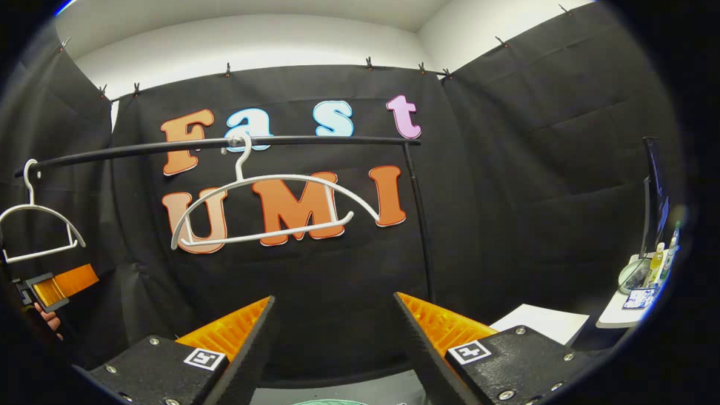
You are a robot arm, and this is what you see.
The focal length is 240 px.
Prompt: depth of the surface at (184, 42)
Response: The surface at (184, 42) sits about 117.8 cm away.

Prompt: How far apart are the surface at (173, 278) and the surface at (372, 284) in real space, point to point?
Response: Around 96.2 cm.

Prompt: Determine whether the surface at (228, 32) or the surface at (290, 204) is closer to the camera.
Response: That would be the surface at (290, 204).

Prompt: Depth reading at the surface at (407, 101)?
Response: The surface at (407, 101) sits about 129.5 cm away.

Prompt: Give me the range from the camera to the surface at (173, 278).
Response: Maybe 79.4 cm.

